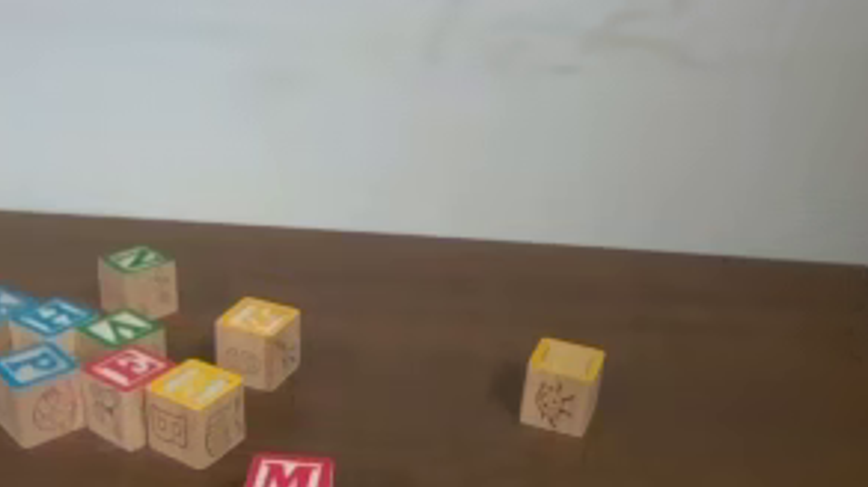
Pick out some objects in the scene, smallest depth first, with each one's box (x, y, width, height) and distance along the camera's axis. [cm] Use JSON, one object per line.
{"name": "wooden alphabet block", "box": [146, 359, 98, 110], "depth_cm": 39.4}
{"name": "wooden alphabet block", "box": [80, 347, 92, 104], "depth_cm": 40.4}
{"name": "wooden alphabet block", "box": [520, 339, 83, 98], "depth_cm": 43.2}
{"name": "wooden alphabet block", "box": [74, 309, 92, 53], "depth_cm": 44.1}
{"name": "wooden alphabet block", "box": [9, 297, 89, 65], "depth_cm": 44.9}
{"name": "wooden alphabet block", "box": [217, 297, 83, 95], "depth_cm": 45.0}
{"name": "wooden alphabet block", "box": [98, 246, 80, 72], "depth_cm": 50.6}

